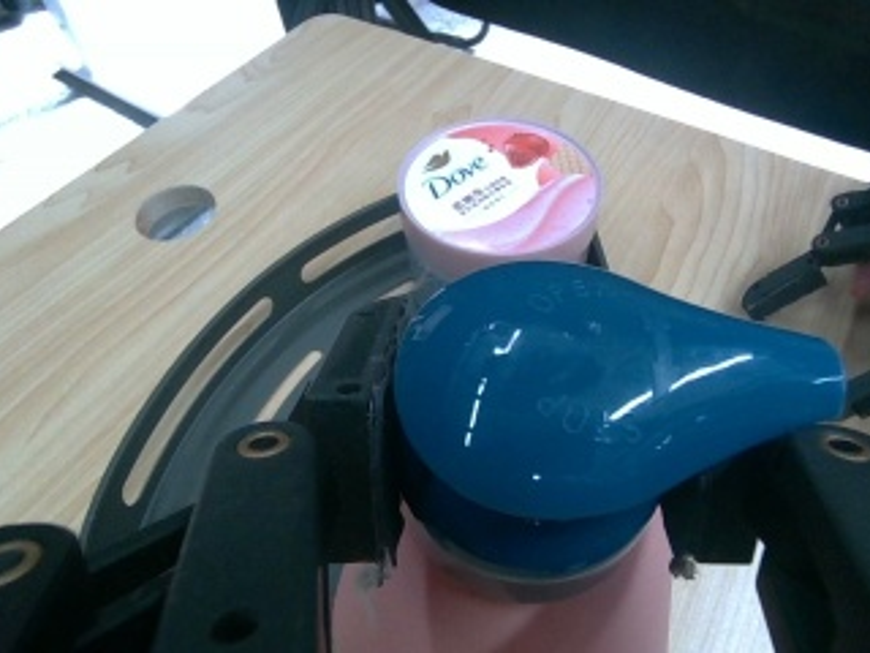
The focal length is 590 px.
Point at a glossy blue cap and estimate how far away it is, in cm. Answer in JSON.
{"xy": [596, 395], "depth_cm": 7.4}
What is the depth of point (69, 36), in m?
1.48
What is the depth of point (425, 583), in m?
0.10
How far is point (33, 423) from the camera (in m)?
0.28
